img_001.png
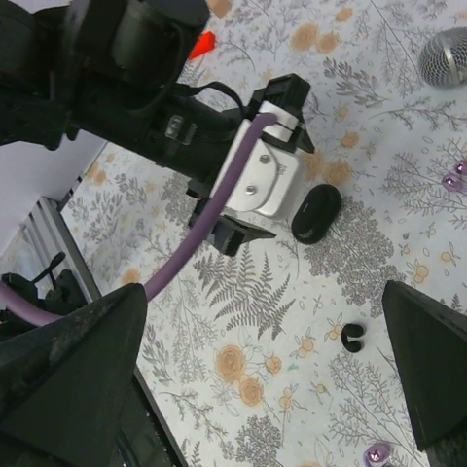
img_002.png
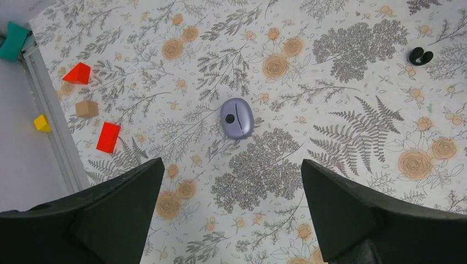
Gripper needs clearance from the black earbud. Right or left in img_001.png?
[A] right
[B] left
[B] left
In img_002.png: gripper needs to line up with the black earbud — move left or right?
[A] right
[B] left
[A] right
